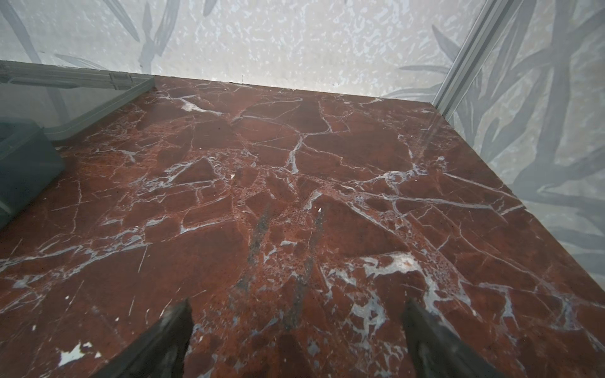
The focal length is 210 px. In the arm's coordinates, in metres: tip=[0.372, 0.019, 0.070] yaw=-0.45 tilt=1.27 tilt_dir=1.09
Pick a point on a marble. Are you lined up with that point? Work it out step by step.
Marble: pixel (299, 209)
Going straight down, the gripper lands at: (284, 348)
Error right in the image ≈ 0.012 m
Error up in the image ≈ 0.110 m
Image right, in the arm's axes = (cos(yaw), sin(yaw)) = (cos(-0.45), sin(-0.45)) = (0.900, -0.435)
Image up, in the arm's axes = (-sin(yaw), cos(yaw)) = (0.435, 0.900)
Move = error right × image right + error up × image up = 0.012 × (0.900, -0.435) + 0.110 × (0.435, 0.900) = (0.059, 0.094) m
Target = tip + move = (0.372, 0.019) + (0.059, 0.094) = (0.431, 0.113) m
Distance to move = √(0.059² + 0.094²) = 0.111 m
Lined up (within 0.02 m)? 0.111 ≥ 0.02, so no
